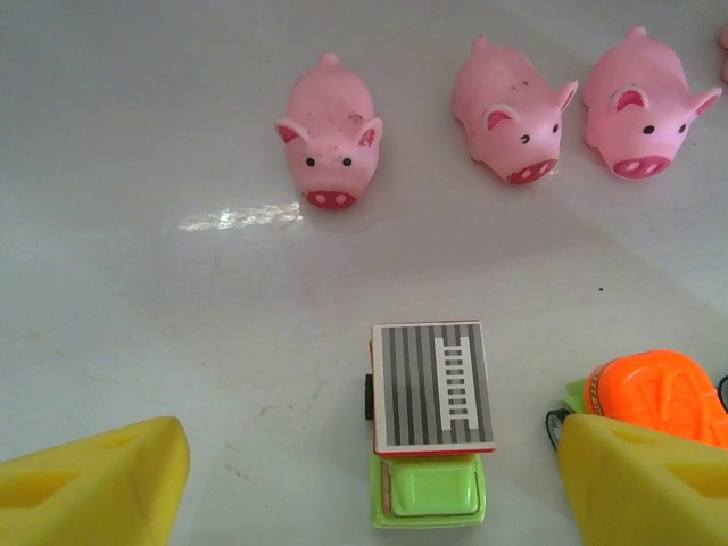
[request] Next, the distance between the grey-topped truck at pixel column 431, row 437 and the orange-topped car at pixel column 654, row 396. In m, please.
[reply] 0.051 m.
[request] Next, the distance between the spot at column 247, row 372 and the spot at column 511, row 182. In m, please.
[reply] 0.107 m.
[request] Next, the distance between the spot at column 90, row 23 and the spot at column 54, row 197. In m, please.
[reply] 0.085 m.
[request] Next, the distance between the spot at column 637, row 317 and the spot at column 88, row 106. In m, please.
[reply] 0.213 m.
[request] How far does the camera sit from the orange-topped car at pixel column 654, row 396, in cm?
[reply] 9.9 cm.
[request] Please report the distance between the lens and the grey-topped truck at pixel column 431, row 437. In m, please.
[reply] 0.096 m.
